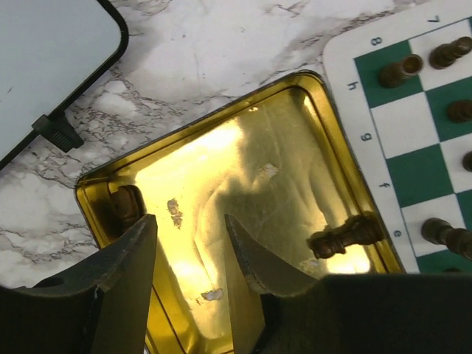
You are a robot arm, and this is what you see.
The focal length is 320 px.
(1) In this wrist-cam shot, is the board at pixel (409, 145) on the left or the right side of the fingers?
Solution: Right.
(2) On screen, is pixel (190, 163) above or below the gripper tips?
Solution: Above.
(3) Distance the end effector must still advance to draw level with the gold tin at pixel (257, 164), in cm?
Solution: 8 cm.
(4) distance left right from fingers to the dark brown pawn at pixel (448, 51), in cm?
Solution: Right: 16 cm.
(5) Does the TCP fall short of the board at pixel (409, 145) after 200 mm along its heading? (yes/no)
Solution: No.
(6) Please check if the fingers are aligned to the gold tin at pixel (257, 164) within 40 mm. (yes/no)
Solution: No.
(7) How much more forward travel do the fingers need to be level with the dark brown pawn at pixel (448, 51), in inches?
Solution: 4 in.
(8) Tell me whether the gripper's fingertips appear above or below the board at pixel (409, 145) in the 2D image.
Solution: Below.
